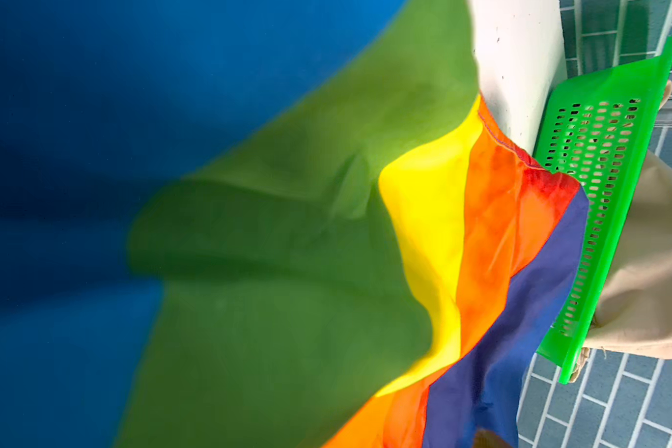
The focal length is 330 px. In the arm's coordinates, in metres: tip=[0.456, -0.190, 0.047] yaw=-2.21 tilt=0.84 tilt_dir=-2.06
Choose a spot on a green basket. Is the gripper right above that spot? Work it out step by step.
Green basket: pixel (605, 190)
Spot straight below the gripper: (219, 372)
Offset right in the picture ≈ 0.430 m
Offset up in the picture ≈ 0.016 m
Picture right, in the arm's axes = (cos(yaw), sin(yaw)) = (cos(-2.21), sin(-2.21)) = (-0.597, -0.803)
Picture up, in the arm's axes = (-sin(yaw), cos(yaw)) = (0.803, -0.597)
Move = offset right * picture right + offset up * picture up = 0.430 * (-0.597, -0.803) + 0.016 * (0.803, -0.597) = (-0.244, -0.355) m
Goal = tip + move = (0.456, -0.190) + (-0.244, -0.355) = (0.212, -0.545) m
Distance to move = sqrt((-0.244)^2 + (-0.355)^2) = 0.431 m
Lined up (within 0.02 m)? 0.431 >= 0.02, so no
